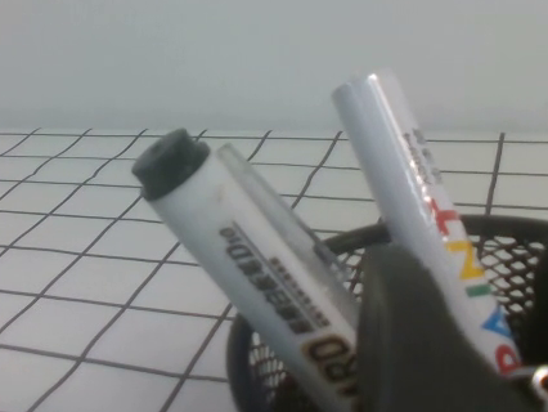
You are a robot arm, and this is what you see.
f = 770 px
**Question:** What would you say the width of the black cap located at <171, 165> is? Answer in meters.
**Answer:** 0.013 m

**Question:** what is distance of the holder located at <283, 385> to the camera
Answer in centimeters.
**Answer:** 15.9 cm

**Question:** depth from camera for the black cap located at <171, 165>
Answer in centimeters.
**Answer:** 14.0 cm

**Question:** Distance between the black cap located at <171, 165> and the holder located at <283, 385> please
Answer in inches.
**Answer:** 2.1 in

